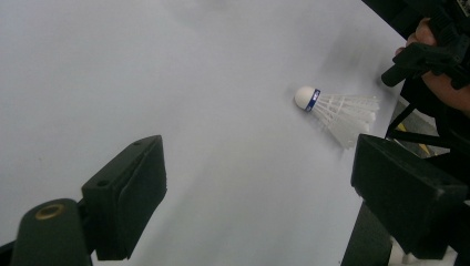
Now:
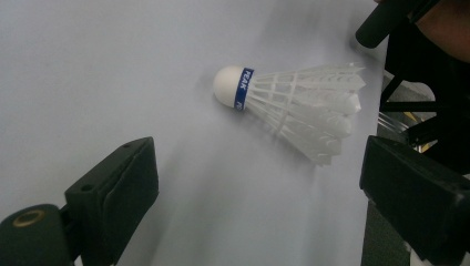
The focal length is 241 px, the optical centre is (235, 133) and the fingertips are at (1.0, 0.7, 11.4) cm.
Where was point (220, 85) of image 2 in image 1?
[300, 96]
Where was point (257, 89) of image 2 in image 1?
[321, 101]
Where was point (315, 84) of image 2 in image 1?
[353, 104]
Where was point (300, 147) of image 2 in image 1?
[337, 137]
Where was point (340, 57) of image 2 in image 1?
[369, 89]
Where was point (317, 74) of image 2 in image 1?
[355, 99]
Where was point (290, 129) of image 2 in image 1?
[334, 125]
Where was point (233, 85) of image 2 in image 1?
[308, 97]
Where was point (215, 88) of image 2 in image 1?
[296, 97]
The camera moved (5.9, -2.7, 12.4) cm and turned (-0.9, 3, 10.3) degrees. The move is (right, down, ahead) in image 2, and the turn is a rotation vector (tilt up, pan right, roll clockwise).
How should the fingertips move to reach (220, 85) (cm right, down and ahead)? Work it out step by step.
In image 1: (300, 96)
Lens distortion: small
With the camera's turn undone = (300, 96) rotated by (0.9, -3, -10.3) degrees = (279, 83)
Parallax in x = 279 - 220 = 59 px
Pixels from centre = 279 - 235 = 44 px
Depth = (focal length * move right - pixels from centre * move ahead) / parallax = (241 * 5.9 - 44 * 12.4) / 59 = (1421.9 - 545.6) / 59 = 876.3 / 59 = 14.9 cm
Right of the camera = (x - centre x) * depth / focal length = (220 - 235) * 14.9 / 241 = -0.9 cm
Down from the camera = (y - centre y) * depth / focal length = (85 - 133) * 14.9 / 241 = -3.0 cm
From the fingertips = (right, down, depth) - fingertips = (-0.9, -3.0, 14.9) - (1.0, 0.7, 11.4) = (-1.9, -3.7, 3.5) cm
Between the fingers? no
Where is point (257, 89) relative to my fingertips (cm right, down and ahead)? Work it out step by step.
In image 1: (321, 101)
Lens distortion: small
With the camera's turn undone = (321, 101) rotated by (0.9, -3, -10.3) degrees = (300, 84)
Parallax in x = 300 - 257 = 43 px
Pixels from centre = 300 - 235 = 65 px
Depth = (focal length * move right - pixels from centre * move ahead) / parallax = (241 * 5.9 - 65 * 12.4) / 43 = (1421.9 - 806) / 43 = 615.9 / 43 = 14.3 cm
Right of the camera = (x - centre x) * depth / focal length = (257 - 235) * 14.3 / 241 = 1.3 cm
Down from the camera = (y - centre y) * depth / focal length = (89 - 133) * 14.3 / 241 = -2.6 cm
From the fingertips = (right, down, depth) - fingertips = (1.3, -2.6, 14.3) - (1.0, 0.7, 11.4) = (0.3, -3.3, 2.9) cm
Between the fingers? no
